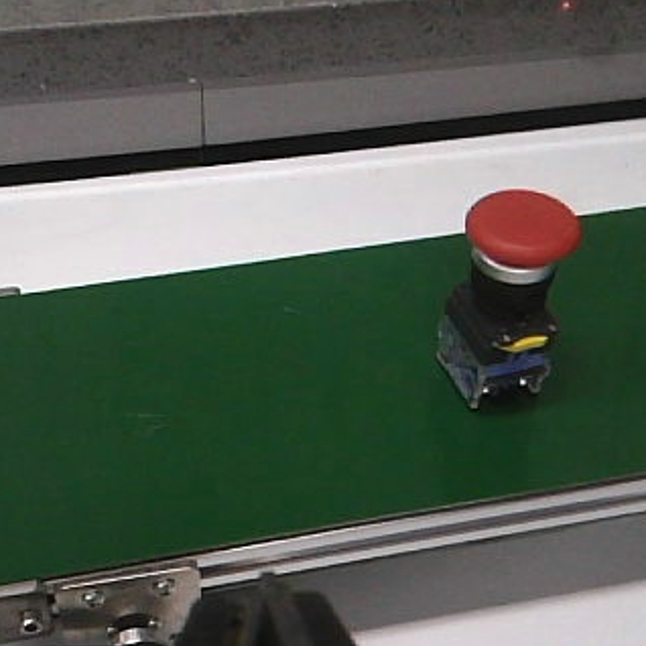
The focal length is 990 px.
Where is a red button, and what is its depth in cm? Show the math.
Location: (521, 228)
Edge pixels: (466, 228), (579, 228)
Apparent size = 579 - 466 = 113 px
Real size ≈ 3.7 cm
Depth = focal length × real size / apparent size = 990 × 3.7 / 113 = 32.4 cm
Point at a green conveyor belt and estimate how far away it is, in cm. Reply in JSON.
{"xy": [92, 427], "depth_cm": 37.9}
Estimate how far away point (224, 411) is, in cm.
38.4
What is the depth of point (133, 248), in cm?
56.4
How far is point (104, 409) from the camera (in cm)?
38.6
